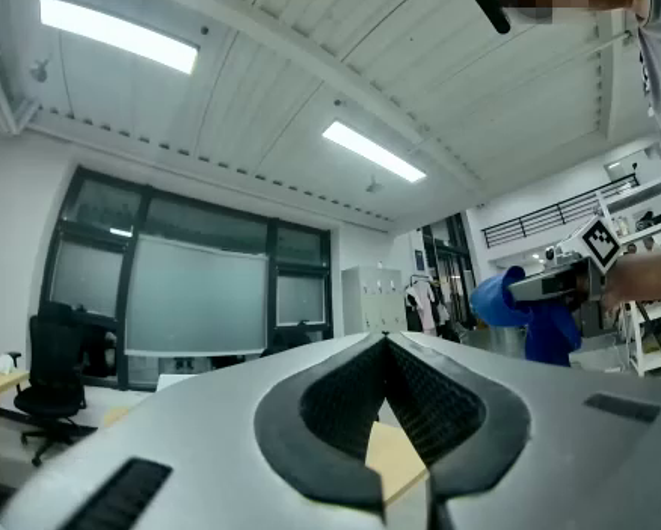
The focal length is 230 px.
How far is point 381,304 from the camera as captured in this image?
10.644ft

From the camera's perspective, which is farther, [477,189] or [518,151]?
[477,189]

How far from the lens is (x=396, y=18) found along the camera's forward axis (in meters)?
0.90

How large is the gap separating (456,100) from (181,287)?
354.8cm

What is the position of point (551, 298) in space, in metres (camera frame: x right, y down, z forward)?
(0.271, 0.056, 0.208)

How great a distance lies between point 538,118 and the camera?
1442 mm

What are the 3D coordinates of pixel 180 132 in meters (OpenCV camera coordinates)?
(-1.642, -1.284, 2.010)

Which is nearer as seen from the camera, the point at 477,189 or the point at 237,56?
the point at 237,56

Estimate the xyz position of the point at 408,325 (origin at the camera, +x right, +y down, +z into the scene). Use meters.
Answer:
(1.287, 1.070, 3.762)

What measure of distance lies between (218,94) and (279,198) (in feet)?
5.24

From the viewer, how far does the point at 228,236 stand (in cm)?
312.6

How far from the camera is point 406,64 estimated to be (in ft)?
4.05

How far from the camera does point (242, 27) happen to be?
0.90 m

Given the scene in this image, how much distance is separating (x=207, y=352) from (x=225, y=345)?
0.771ft

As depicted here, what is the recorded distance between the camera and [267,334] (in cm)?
304.7

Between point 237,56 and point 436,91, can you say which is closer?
point 237,56

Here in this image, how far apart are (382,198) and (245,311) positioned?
8.477 feet

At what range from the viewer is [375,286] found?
10.672 feet

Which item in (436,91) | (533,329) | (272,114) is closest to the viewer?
(533,329)

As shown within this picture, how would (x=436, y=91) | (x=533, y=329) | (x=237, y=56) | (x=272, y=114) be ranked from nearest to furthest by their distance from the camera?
(x=533, y=329) < (x=237, y=56) < (x=436, y=91) < (x=272, y=114)

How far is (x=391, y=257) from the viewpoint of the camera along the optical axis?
13.869 feet

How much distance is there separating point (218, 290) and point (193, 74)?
2338 mm

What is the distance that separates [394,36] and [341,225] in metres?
2.81
